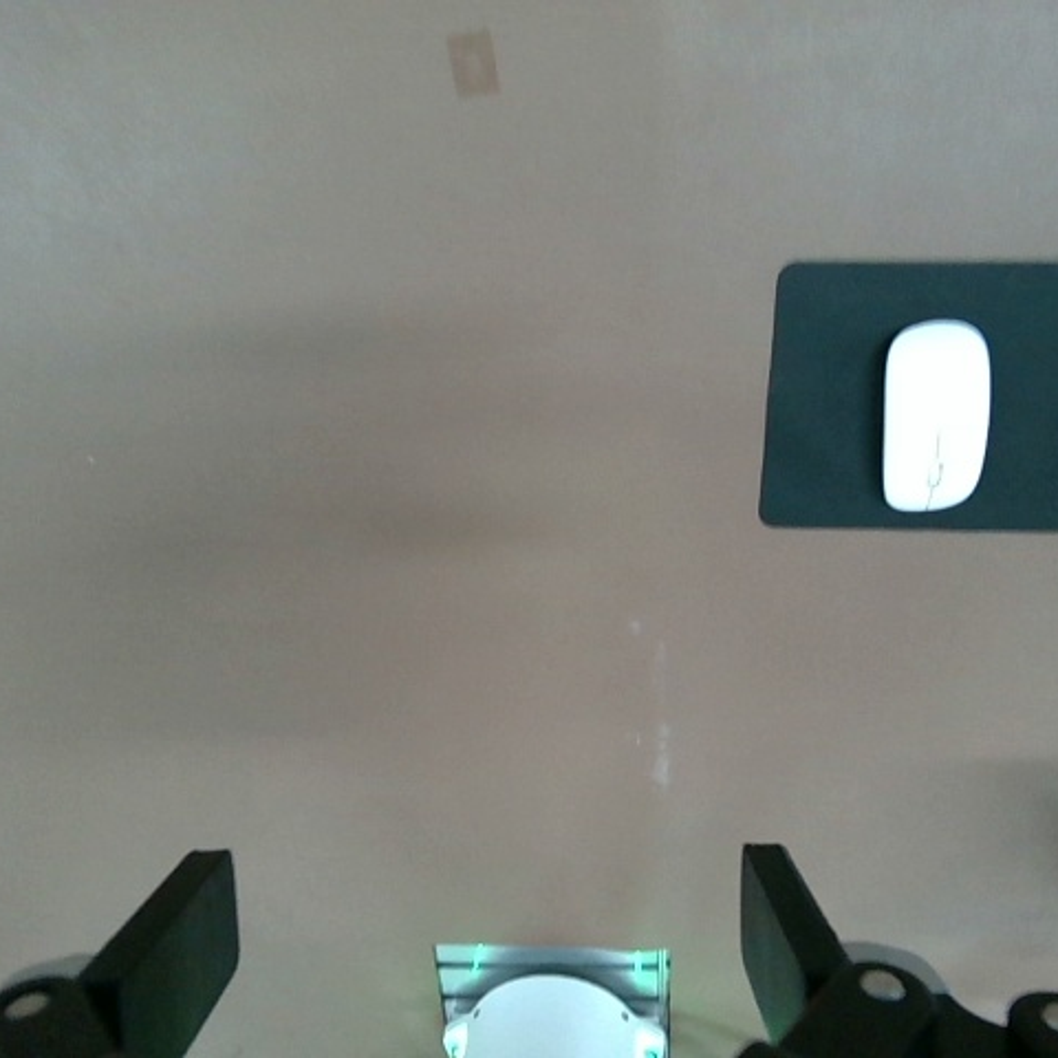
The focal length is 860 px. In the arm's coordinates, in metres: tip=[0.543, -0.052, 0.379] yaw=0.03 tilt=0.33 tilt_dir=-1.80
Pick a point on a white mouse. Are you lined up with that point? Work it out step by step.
White mouse: at (940, 358)
Going straight down, the gripper lands at: (582, 388)
Gap right in the image ≈ 0.202 m
Gap up in the image ≈ 0.022 m
Image right, in the arm's axes = (cos(yaw), sin(yaw)) = (cos(0.03), sin(0.03)) = (1.000, 0.030)
Image up, in the arm's axes = (-sin(yaw), cos(yaw)) = (-0.030, 1.000)
Move = gap right × image right + gap up × image up = 0.202 × (1.000, 0.030) + 0.022 × (-0.030, 1.000) = (0.201, 0.028) m
New position = tip + move = (0.543, -0.052) + (0.201, 0.028) = (0.744, -0.024) m
Length of the move = √(0.201² + 0.028²) = 0.203 m
Lined up (within 0.02 m)? 0.203 ≥ 0.02, so no
